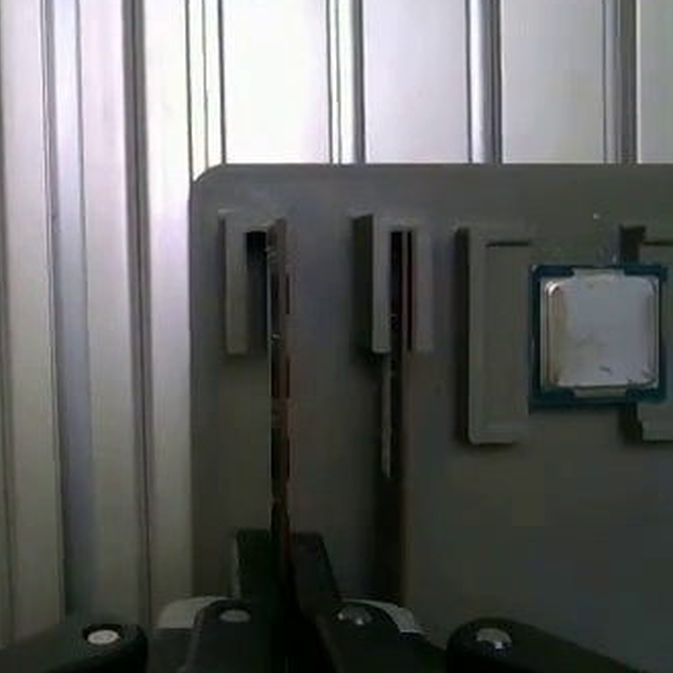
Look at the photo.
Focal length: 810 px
the small square silver processor at (600, 343) grasp width ... 0.031 m
viewer distance to the small square silver processor at (600, 343) ... 0.208 m
